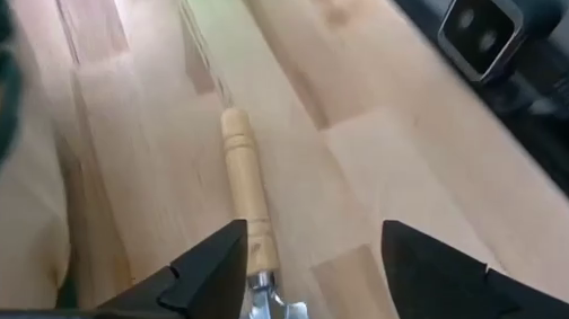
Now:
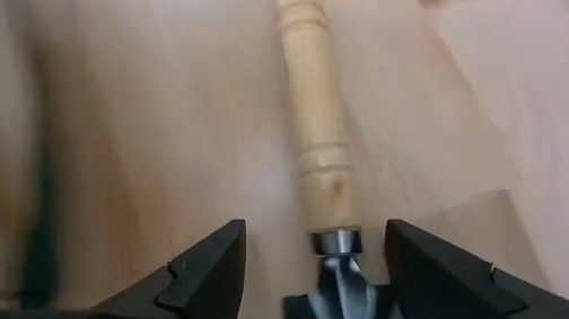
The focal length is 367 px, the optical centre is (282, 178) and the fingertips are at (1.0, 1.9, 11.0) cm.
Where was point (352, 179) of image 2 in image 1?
[270, 241]
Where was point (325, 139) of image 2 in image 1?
[252, 217]
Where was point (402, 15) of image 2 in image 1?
[305, 135]
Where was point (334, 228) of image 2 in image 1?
[257, 272]
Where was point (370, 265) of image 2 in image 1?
[286, 295]
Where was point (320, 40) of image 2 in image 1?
[249, 156]
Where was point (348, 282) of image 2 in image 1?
[271, 304]
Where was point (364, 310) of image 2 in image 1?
out of view
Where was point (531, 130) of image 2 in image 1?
[383, 206]
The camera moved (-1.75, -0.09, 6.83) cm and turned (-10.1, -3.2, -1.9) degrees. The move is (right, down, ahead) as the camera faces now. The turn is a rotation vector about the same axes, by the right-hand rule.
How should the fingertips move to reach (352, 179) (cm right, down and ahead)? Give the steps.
Same point in image 1: (270, 241)
Lens distortion: small
Corrected for the turn = (270, 241) rotated by (10.1, 3.2, 1.9) degrees = (290, 176)
Disparity in x = 290 - 352 = -62 px
Pixels from centre = 290 - 282 = 8 px
Depth = (focal length · move right - pixels from centre · move ahead) / disparity = (367 · (-1.75) - 8 · 6.83) / (-62) = (-642.25 - 54.64) / (-62) = -696.89 / (-62) = 11.2 cm
Right of the camera = (x - centre x) · depth / focal length = (352 - 282) · 11.2 / 367 = 2.1 cm
Down from the camera = (y - centre y) · depth / focal length = (179 - 178) · 11.2 / 367 = 0.0 cm
Offset = (right, down, depth) - fingertips = (2.1, 0.0, 11.2) - (1.0, 1.9, 11.0) = (1.1, -1.9, 0.2) cm
Would the fingertips close on that exact spot? maybe
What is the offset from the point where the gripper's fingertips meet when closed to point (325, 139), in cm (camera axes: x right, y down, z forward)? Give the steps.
Same point in image 1: (252, 217)
Lens distortion: small
Corrected for the turn = (252, 217) rotated by (10.1, 3.2, 1.9) degrees = (272, 151)
Disparity in x = 272 - 325 = -53 px
Pixels from centre = 272 - 282 = -10 px
Depth = (focal length · move right - pixels from centre · move ahead) / disparity = (367 · (-1.75) - (-10) · 6.83) / (-53) = (-642.25 - (-68.3)) / (-53) = -573.95 / (-53) = 10.8 cm
Right of the camera = (x - centre x) · depth / focal length = (325 - 282) · 10.8 / 367 = 1.3 cm
Down from the camera = (y - centre y) · depth / focal length = (139 - 178) · 10.8 / 367 = -1.1 cm
Offset = (right, down, depth) - fingertips = (1.3, -1.1, 10.8) - (1.0, 1.9, 11.0) = (0.3, -3.0, -0.2) cm
Would the fingertips close on that exact spot? no
